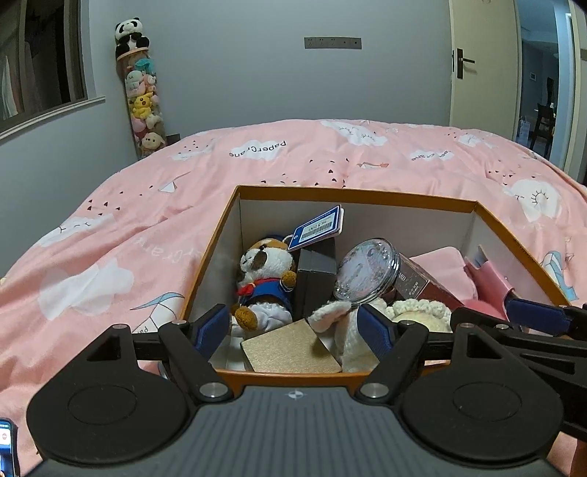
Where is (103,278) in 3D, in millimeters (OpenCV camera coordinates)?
(-221, 39, 259)

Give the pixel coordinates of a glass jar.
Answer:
[367, 269]

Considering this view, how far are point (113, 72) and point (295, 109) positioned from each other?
1477mm

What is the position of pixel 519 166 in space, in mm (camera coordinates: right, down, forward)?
(651, -227, 568)

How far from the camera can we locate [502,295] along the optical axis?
182mm

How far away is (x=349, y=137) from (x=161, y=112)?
1776 mm

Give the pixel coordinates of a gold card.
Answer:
(290, 346)

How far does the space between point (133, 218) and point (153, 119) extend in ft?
5.91

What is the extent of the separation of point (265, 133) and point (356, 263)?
690 mm

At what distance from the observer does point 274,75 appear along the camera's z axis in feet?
5.71

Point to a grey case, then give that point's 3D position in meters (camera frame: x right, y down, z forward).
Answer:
(317,272), at (0.019, 0.023, 0.229)

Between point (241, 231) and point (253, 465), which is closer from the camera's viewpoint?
point (253, 465)

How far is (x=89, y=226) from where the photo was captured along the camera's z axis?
0.41 meters

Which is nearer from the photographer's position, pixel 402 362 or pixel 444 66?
pixel 402 362

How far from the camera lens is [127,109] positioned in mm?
1673

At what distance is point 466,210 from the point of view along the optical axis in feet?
0.96

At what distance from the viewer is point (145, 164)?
79.8 cm

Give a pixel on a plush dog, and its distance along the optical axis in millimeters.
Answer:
(264, 279), 250 millimeters

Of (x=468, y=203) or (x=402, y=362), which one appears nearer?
(x=402, y=362)

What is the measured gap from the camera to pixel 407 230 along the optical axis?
30.6 centimetres

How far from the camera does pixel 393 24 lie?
57.12 inches
